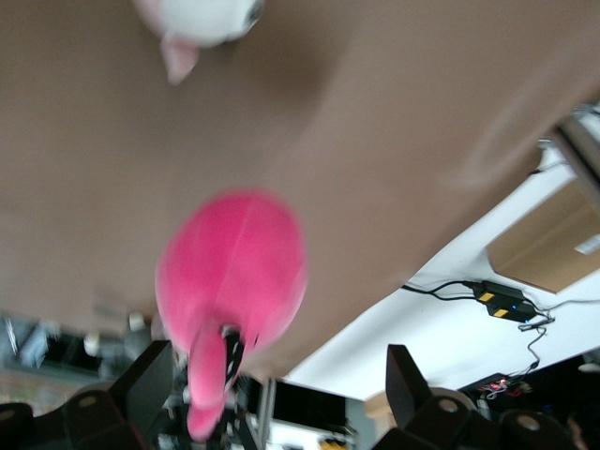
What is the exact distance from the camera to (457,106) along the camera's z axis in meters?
0.516

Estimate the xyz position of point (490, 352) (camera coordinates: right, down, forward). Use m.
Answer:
(0.558, 0.368, 1.070)

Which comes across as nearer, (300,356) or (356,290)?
(356,290)

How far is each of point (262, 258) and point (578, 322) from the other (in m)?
1.004

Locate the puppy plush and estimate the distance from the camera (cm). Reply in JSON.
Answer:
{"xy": [198, 14], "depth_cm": 32.7}

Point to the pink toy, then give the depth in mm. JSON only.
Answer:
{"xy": [235, 276], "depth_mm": 278}

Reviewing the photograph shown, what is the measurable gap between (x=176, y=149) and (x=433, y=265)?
572mm

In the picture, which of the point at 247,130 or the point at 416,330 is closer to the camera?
the point at 247,130

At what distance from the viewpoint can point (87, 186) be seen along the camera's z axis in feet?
2.210

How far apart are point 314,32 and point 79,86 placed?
14.05 inches

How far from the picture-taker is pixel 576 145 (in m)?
0.525

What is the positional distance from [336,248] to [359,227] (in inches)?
3.20

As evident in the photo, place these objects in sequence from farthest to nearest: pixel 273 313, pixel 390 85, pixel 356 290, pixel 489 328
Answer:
pixel 489 328 > pixel 356 290 > pixel 390 85 > pixel 273 313

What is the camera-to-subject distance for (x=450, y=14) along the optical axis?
43.1 cm

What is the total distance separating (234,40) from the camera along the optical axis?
473 mm

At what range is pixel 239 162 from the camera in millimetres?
620

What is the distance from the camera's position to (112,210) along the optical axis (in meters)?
0.716

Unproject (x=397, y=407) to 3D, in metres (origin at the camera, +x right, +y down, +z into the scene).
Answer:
(0.034, 0.064, 0.130)

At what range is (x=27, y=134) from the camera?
599 millimetres
